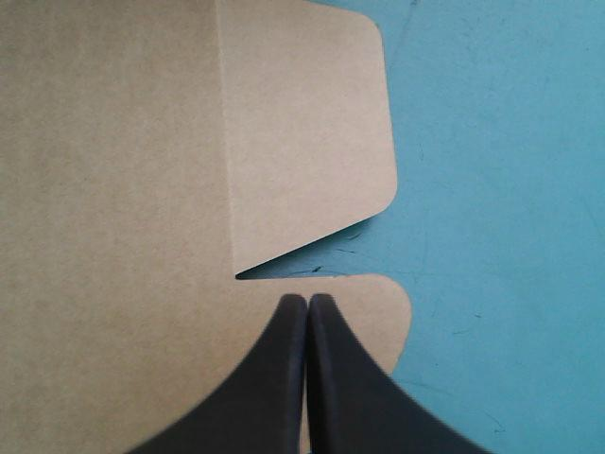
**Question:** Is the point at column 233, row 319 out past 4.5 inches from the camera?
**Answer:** Yes

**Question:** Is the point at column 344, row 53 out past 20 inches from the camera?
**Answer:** No

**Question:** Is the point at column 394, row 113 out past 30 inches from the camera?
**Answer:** No

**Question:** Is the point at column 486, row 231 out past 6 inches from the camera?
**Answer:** Yes

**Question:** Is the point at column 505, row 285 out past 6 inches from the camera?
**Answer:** Yes

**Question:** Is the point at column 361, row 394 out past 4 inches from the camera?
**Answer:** No

